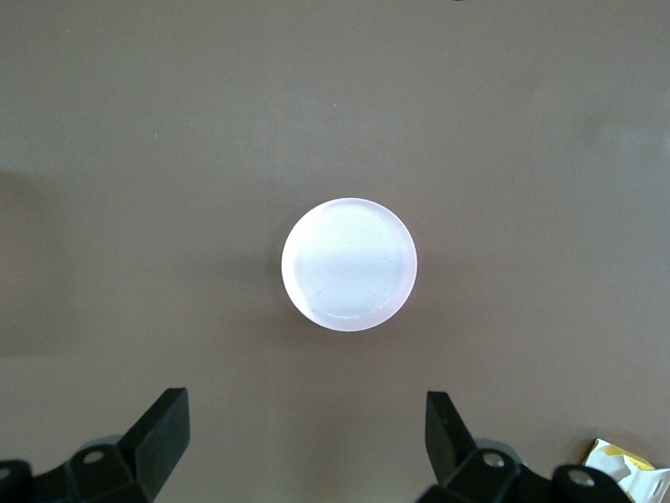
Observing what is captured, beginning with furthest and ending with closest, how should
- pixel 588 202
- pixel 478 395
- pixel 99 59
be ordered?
pixel 478 395, pixel 588 202, pixel 99 59

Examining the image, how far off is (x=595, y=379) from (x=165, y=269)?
2.153 ft

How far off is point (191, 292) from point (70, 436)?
0.285 m

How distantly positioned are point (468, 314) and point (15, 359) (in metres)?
0.650

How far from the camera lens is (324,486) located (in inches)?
24.41

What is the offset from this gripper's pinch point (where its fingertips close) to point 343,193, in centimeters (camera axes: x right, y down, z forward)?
(1.9, -14.1, 39.0)

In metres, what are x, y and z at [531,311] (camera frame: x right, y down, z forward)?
(0.284, 0.086, 0.592)

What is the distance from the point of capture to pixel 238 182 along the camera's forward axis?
1.789ft

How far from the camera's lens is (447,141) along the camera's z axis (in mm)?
549

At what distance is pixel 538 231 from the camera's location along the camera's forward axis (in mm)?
574

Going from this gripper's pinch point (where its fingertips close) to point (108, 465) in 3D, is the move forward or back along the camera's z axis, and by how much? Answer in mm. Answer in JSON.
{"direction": "back", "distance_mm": 60}

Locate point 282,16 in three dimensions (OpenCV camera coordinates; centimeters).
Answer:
(-7.1, -30.3, 51.5)

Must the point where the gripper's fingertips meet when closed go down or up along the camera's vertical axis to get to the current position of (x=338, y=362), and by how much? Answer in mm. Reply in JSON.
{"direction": "down", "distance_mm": 99}

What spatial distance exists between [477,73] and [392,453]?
0.561 meters

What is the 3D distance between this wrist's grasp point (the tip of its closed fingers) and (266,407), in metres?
0.473

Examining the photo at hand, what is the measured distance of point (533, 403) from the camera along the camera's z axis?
61.5 cm

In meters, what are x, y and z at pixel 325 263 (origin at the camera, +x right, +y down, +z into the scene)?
(-0.017, 0.014, 0.567)

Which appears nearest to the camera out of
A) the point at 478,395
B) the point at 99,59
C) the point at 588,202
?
the point at 99,59

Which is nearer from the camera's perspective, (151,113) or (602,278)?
(151,113)

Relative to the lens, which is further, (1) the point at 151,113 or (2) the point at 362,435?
(2) the point at 362,435

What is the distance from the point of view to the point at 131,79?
0.519m

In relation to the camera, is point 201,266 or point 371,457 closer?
point 201,266

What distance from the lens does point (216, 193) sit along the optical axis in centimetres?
54.6

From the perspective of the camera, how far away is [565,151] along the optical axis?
0.558 meters

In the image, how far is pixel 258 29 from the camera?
0.516m

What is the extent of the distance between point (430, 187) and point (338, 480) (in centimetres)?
46.3

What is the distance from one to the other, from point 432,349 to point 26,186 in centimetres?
60.3
